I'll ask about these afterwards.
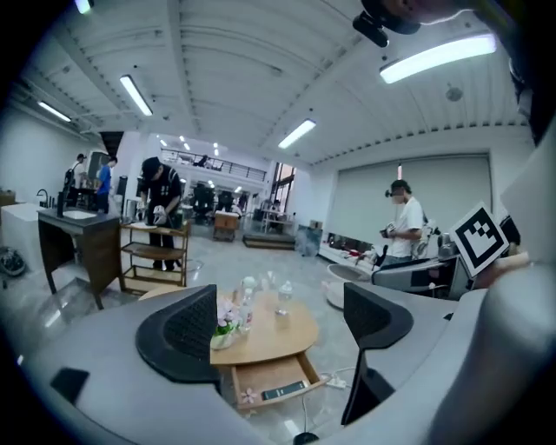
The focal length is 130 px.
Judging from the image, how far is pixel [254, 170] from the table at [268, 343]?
5.34 m

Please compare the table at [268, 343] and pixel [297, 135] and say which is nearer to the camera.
the table at [268, 343]

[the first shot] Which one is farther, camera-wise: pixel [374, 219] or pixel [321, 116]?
pixel [374, 219]

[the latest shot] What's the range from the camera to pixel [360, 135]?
2.16 m

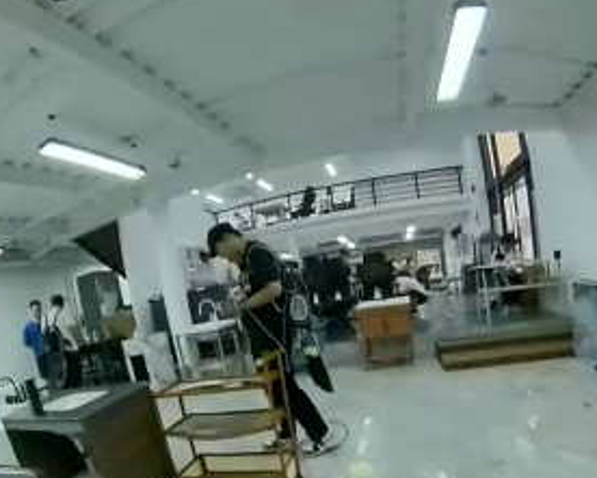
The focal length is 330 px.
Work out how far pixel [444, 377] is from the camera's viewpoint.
2.69 m

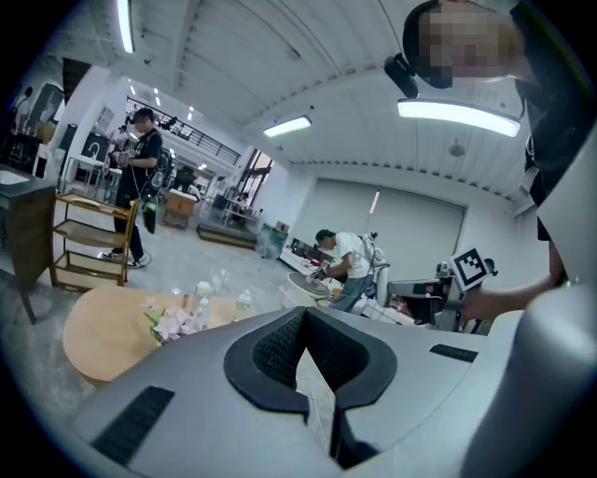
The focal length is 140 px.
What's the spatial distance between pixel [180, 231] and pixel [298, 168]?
3.53 m

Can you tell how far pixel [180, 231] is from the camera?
2.48 m

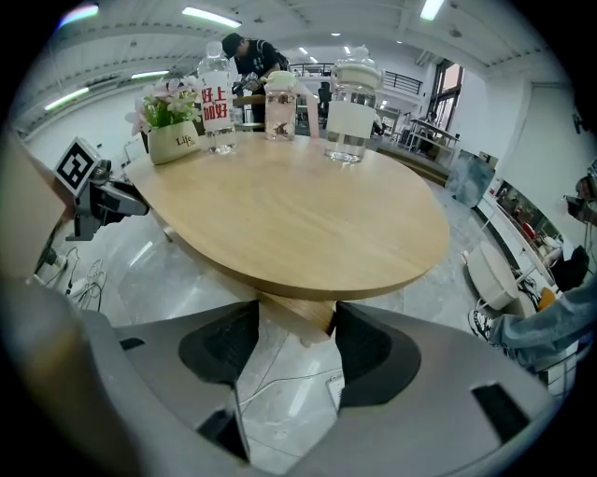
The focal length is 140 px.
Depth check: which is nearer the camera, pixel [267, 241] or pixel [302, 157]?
pixel [267, 241]

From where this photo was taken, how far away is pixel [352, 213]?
0.11 m

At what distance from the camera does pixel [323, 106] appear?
2.71 m

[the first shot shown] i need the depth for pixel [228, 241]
3.43 m

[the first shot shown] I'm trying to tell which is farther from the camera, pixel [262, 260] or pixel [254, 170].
pixel [254, 170]

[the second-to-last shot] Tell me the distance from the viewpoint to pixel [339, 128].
1.99 m

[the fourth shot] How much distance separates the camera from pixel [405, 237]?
0.10 m

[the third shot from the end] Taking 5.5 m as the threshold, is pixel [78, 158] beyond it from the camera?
no

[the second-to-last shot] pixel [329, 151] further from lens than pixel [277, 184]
no

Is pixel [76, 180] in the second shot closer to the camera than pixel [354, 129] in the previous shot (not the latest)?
no

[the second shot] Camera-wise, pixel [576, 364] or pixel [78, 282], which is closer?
pixel [576, 364]

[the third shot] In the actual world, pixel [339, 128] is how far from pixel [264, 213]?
3.32 m

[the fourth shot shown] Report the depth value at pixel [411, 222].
0.11 m

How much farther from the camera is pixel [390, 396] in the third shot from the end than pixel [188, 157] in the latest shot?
2.26 m

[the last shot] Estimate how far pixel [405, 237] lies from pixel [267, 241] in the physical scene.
0.10 m

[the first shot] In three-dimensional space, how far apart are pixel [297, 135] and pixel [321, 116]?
0.55 m

